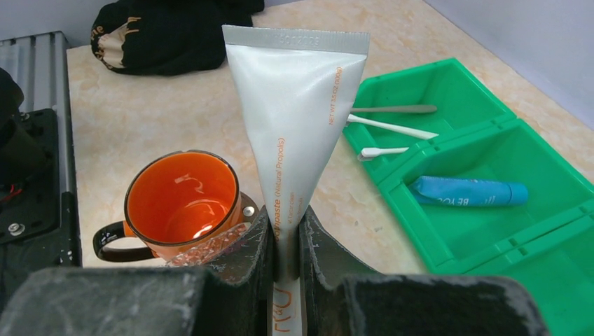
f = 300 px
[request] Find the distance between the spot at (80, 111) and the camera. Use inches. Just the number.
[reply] 17.3
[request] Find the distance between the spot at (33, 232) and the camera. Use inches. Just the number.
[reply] 12.7
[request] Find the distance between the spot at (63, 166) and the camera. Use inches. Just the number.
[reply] 15.0
